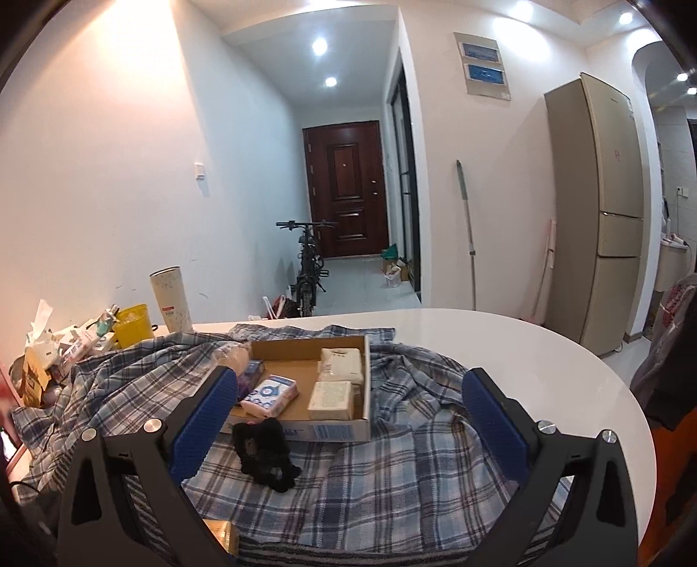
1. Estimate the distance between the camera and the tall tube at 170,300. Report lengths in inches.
20.8 in
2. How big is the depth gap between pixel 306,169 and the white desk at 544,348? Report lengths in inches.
137.9 in
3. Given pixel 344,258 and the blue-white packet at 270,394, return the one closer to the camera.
The blue-white packet at 270,394
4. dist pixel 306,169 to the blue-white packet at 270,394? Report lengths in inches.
163.2 in
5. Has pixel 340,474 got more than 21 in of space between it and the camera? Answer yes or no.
No
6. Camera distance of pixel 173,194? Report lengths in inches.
40.8 in
